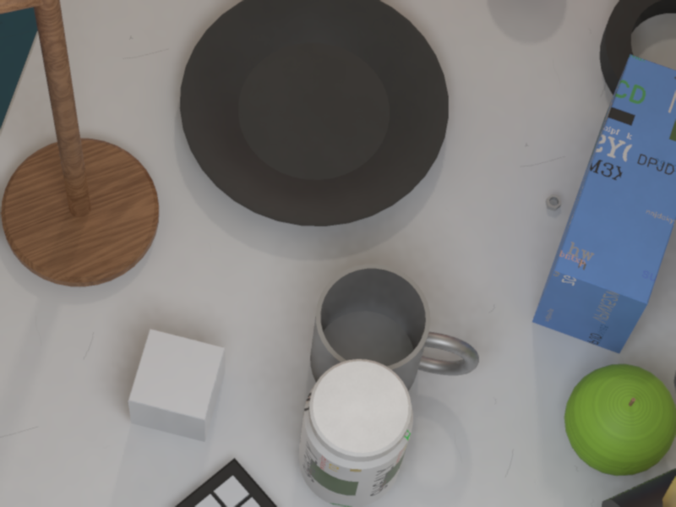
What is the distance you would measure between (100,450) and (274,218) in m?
0.196

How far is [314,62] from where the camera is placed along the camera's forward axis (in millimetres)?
1441

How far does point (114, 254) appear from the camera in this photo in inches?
53.88

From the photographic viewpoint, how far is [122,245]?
4.499 feet

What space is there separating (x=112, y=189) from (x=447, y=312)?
0.797 feet

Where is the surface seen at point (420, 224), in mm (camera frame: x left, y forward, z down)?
(-57, 1404, -20)

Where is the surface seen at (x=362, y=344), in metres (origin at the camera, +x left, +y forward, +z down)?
(-0.016, 1.365, 0.061)

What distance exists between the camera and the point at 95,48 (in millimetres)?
1440

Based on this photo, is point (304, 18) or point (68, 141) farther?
point (304, 18)

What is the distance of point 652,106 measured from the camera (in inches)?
52.61

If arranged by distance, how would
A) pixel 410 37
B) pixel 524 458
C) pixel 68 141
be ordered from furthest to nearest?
pixel 410 37 > pixel 524 458 > pixel 68 141

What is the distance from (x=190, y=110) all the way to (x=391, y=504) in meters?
0.308

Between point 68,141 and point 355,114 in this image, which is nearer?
point 68,141

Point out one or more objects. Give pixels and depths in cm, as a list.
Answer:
- jar (355, 433): 122.3 cm
- block (177, 384): 129.9 cm

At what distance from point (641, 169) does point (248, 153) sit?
27.5 cm

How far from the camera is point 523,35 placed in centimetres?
146.3

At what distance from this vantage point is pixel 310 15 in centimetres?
144.7

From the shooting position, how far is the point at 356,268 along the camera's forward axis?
1299mm
